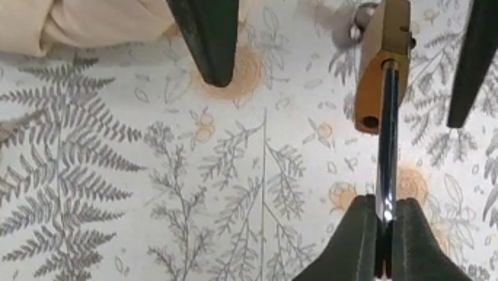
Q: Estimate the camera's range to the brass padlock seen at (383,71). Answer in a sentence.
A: The brass padlock seen at (383,71) sits 6.2 in from the camera.
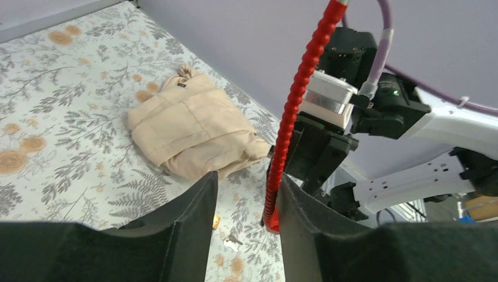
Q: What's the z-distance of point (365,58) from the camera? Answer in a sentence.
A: In camera coordinates, point (365,58) has a depth of 10.4 in.
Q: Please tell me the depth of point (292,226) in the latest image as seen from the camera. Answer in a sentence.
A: Point (292,226) in the latest image sits 3.4 in from the camera.
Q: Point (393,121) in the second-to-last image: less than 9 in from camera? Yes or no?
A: yes
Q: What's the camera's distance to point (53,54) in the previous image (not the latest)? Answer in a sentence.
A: Relative to the camera, point (53,54) in the previous image (not the latest) sits at a depth of 17.7 in.
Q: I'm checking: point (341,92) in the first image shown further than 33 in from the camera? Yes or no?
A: no
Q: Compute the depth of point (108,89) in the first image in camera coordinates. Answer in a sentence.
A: From where the picture was taken, point (108,89) in the first image is about 17.1 in away.
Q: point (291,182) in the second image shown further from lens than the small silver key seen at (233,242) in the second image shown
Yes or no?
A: no
